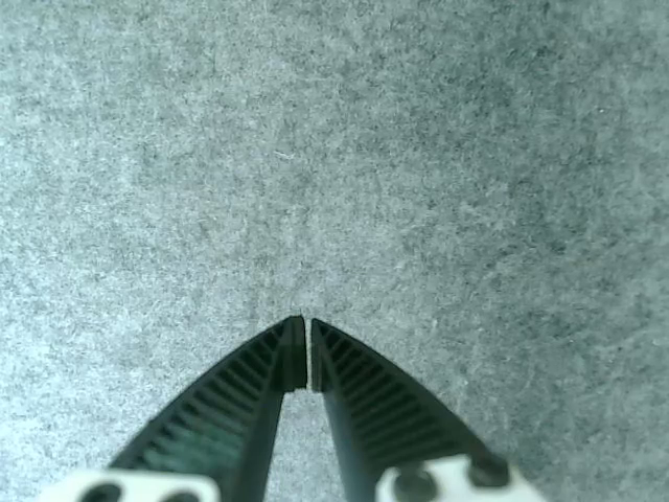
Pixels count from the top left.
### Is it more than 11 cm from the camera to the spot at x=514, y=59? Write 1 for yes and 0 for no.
1

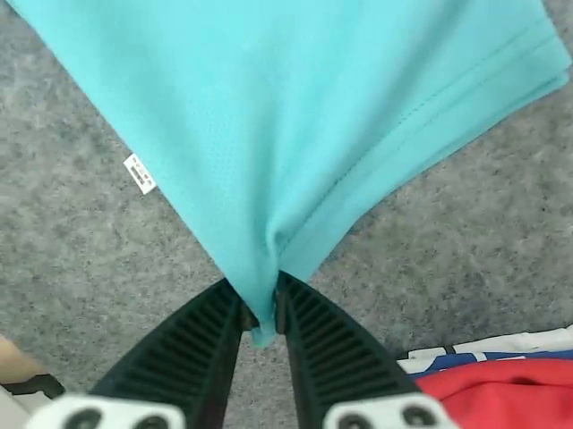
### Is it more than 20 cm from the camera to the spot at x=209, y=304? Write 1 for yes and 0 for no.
0

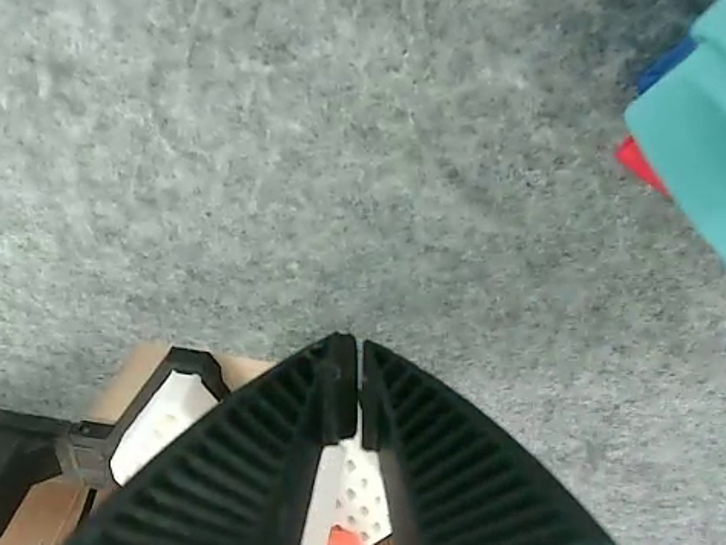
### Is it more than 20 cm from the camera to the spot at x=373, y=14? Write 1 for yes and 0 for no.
0

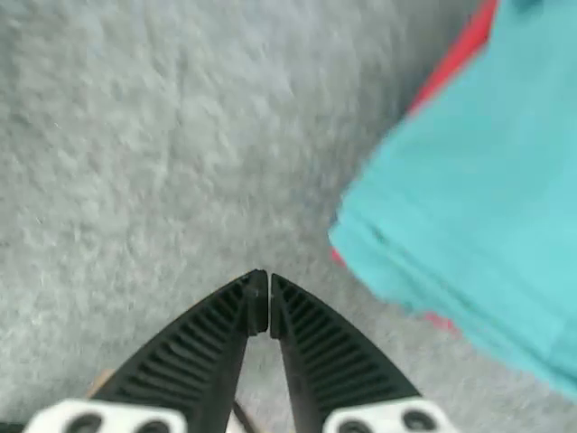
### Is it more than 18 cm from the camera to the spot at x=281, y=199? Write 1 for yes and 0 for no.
1

